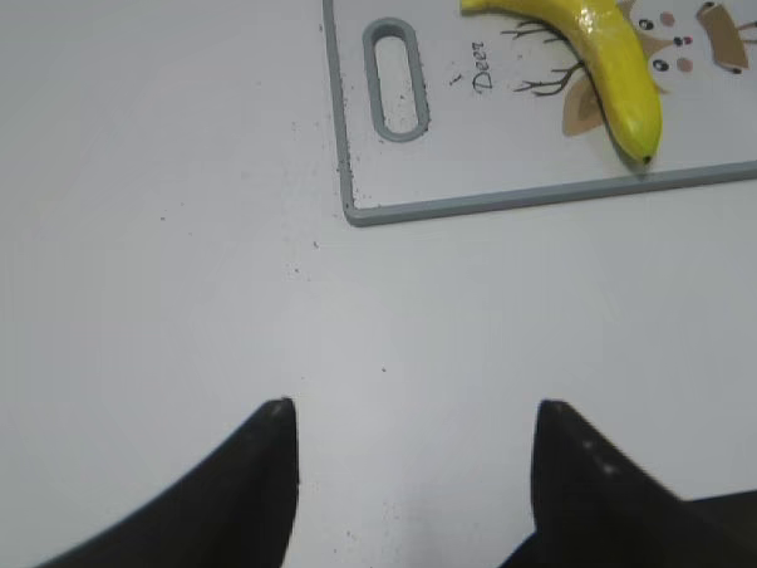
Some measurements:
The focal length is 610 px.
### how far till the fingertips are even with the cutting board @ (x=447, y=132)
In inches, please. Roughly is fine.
14 in ahead.

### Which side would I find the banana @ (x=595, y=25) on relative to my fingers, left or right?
I'm going with right.

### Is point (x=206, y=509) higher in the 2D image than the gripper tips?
No.

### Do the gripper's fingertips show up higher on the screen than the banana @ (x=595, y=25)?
No.

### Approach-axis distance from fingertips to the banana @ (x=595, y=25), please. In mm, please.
Roughly 358 mm.

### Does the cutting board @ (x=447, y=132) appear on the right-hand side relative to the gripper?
yes

